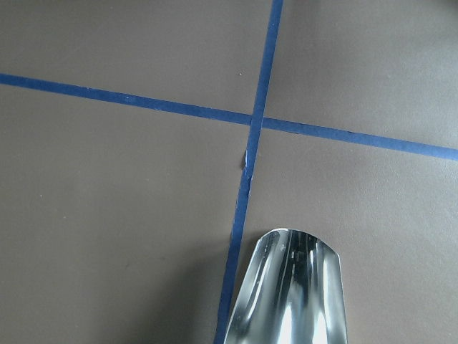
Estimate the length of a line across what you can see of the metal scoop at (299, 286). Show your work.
True span ≈ 8.7 cm
Edges: (241, 286), (341, 286)
Span in pixels = 341 - 241 = 100 px
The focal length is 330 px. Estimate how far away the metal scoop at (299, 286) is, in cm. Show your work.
Distance = focal length · true span / span in pixels = 330 · 8.7 / 100 = 28.7 cm
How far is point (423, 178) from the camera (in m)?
0.308
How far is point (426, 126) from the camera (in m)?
0.312
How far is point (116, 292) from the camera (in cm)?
30.2
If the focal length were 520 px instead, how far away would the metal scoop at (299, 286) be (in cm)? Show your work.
Distance = focal length · true span / span in pixels = 520 · 8.7 / 100 = 45.2 cm
